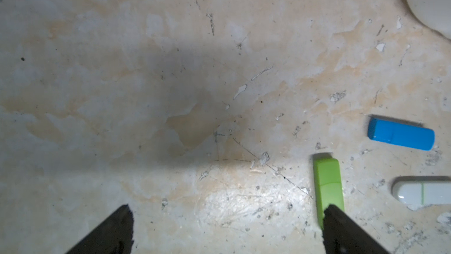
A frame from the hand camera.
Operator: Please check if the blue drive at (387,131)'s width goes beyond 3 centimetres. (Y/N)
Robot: N.
